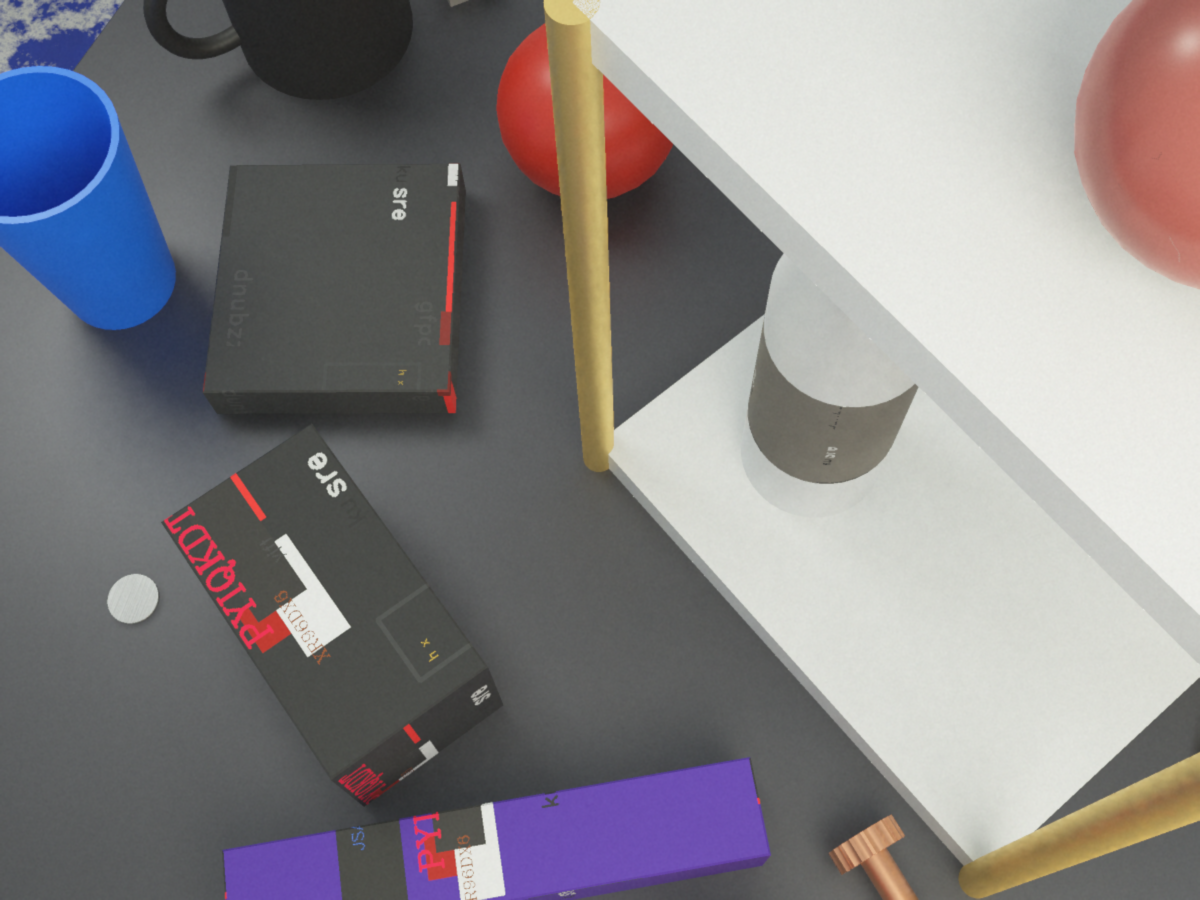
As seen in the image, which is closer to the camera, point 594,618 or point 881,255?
point 881,255

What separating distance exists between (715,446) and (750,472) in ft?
0.073

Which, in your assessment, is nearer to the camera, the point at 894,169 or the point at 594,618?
the point at 894,169

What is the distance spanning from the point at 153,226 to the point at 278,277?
5.7 cm

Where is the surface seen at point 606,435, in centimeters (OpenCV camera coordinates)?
(0.3, -0.6, 58.7)

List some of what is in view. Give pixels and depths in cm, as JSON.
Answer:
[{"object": "cup", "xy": [96, 228], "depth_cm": 57.1}]

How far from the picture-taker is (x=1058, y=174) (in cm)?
32.5

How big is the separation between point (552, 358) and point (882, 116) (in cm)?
32.5

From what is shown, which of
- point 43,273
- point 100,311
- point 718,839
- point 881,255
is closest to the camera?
point 881,255

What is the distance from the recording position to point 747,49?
34.0 cm

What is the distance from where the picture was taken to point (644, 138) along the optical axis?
2.035 ft

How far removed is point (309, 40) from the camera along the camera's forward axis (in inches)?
25.85

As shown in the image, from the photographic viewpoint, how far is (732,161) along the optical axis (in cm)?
32.9

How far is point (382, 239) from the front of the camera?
64.0cm

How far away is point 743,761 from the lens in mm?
535

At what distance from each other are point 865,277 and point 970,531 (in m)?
0.299

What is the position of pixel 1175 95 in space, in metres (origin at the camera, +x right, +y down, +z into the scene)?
(0.107, -0.066, 0.264)

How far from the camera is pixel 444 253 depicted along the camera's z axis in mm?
637
